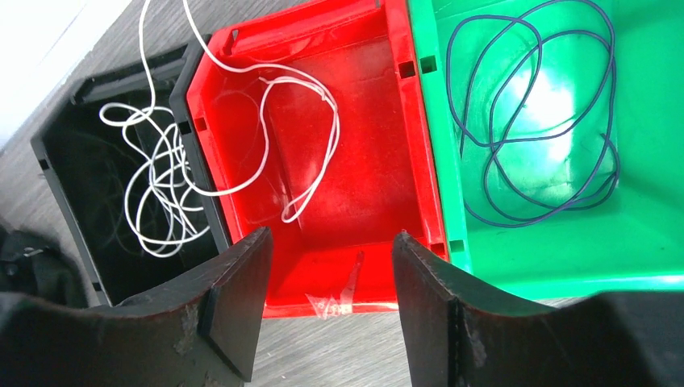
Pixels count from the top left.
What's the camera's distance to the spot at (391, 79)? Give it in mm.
Depth: 233mm.
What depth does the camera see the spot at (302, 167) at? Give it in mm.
Its depth is about 264mm.
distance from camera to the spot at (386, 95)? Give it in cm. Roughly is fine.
About 24cm from the camera.
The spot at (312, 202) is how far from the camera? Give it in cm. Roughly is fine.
Roughly 27cm.
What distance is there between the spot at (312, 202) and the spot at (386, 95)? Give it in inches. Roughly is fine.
I get 4in.
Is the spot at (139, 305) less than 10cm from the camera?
Yes
